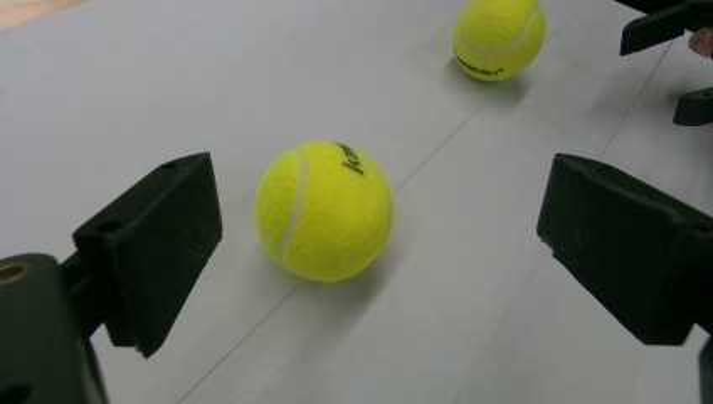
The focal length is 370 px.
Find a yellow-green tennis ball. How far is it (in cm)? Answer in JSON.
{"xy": [323, 199], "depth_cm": 14.6}
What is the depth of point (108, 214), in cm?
6.7
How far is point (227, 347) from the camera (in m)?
0.168
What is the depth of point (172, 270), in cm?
7.5
